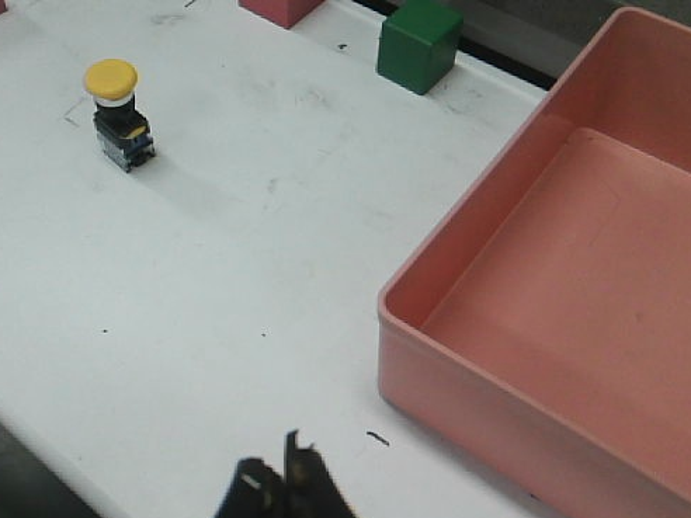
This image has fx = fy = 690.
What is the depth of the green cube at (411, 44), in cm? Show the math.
Actual span: about 6.3 cm
Edges: (381, 38), (455, 53)
Span in the image = sqrt((455 - 381)^2 + (53 - 38)^2) = 76 px
Depth = focal length * actual span / span in the image = 690 * 6.3 / 76 = 57.2 cm
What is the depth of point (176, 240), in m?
0.503
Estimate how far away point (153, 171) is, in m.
0.539
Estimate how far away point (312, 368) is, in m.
0.448
